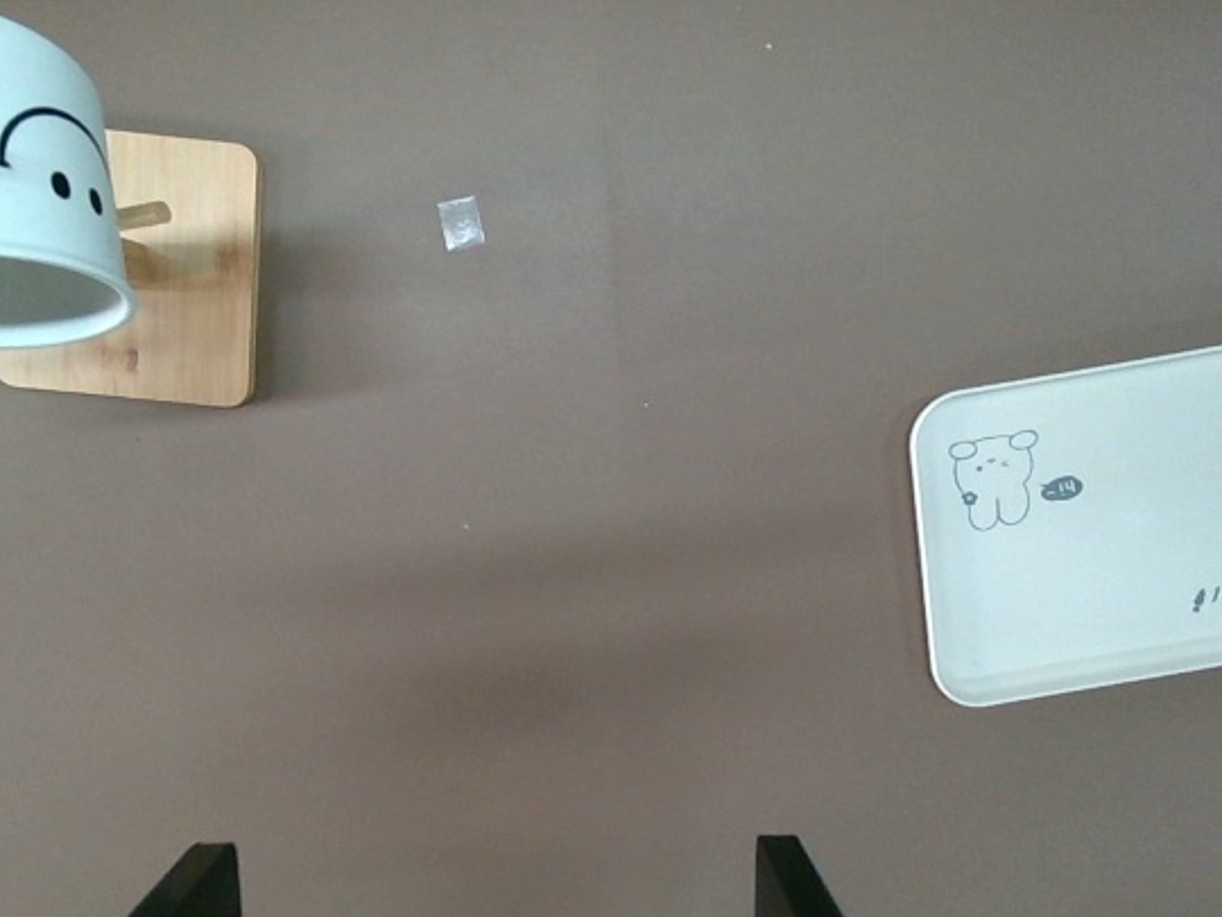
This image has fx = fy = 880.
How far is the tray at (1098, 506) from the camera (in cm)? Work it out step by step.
True size ≈ 21.6 cm
Edges: (1080, 372), (1133, 677)
Size in pixels = sqrt((1133 - 1080)^2 + (677 - 372)^2) = 310 px
Distance = focal length * true size / size in pixels = 880 * 21.6 / 310 = 61.3 cm
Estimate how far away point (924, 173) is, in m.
0.547
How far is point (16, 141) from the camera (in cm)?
27.7
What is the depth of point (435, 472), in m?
0.574
